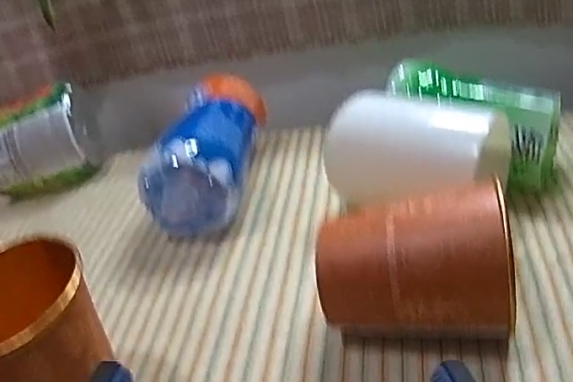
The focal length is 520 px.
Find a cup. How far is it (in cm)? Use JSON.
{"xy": [429, 263], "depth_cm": 20.7}
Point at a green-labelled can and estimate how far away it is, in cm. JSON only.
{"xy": [40, 145], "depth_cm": 39.7}
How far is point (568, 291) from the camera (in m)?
0.245
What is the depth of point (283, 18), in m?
0.417
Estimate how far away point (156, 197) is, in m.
0.317
